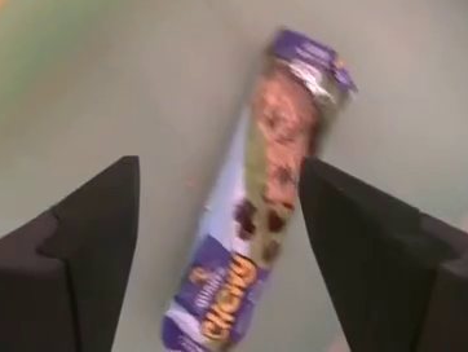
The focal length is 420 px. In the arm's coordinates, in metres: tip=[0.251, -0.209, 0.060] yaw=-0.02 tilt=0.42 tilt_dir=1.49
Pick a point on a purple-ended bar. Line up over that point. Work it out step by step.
Purple-ended bar: at (265, 197)
Where the gripper would land: (199, 170)
Gap right in the image ~ 0.024 m
Gap up in the image ~ -0.010 m
Image right, in the arm's axes = (cos(yaw), sin(yaw)) = (cos(-0.02), sin(-0.02)) = (1.000, -0.020)
Image up, in the arm's axes = (-sin(yaw), cos(yaw)) = (0.020, 1.000)
Move = gap right * image right + gap up * image up = 0.024 * (1.000, -0.020) + (-0.010) * (0.020, 1.000) = (0.024, -0.010) m
Target = tip + move = (0.251, -0.209) + (0.024, -0.010) = (0.275, -0.219) m
Distance to move = sqrt(0.024**2 + (-0.010)**2) = 0.026 m
Already lined up (within 0.02 m)? 0.026 >= 0.02, so no
